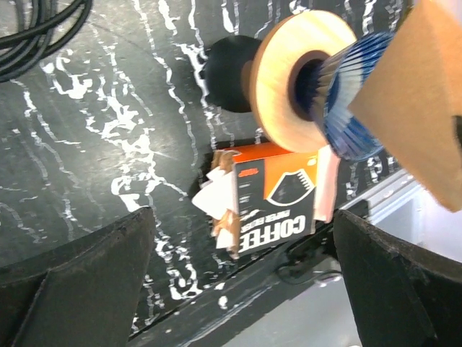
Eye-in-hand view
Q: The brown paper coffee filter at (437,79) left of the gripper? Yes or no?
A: No
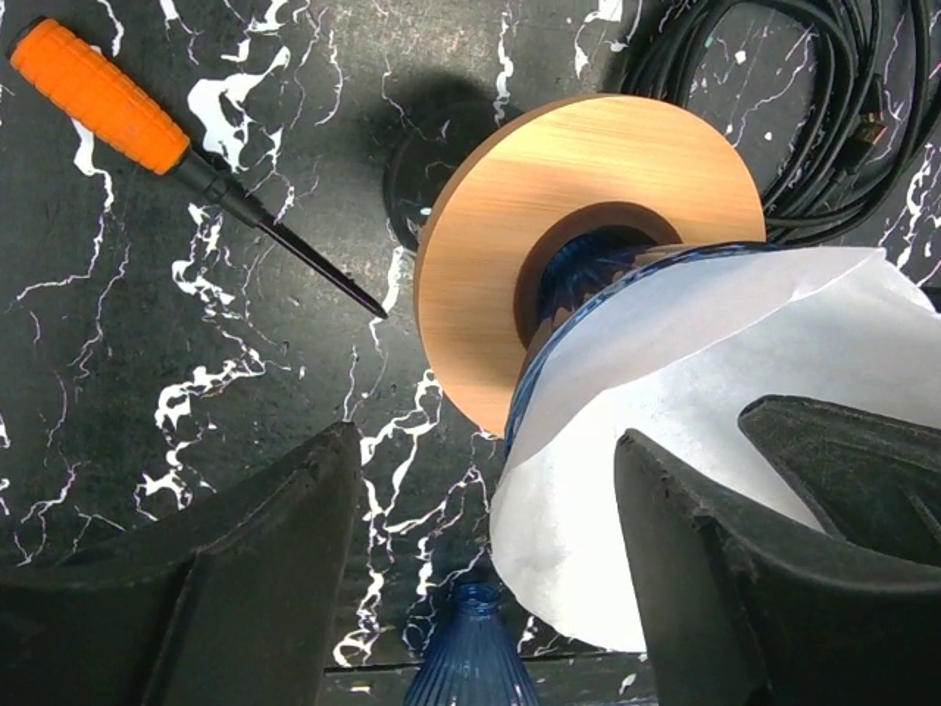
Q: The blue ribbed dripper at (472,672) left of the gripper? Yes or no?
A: Yes
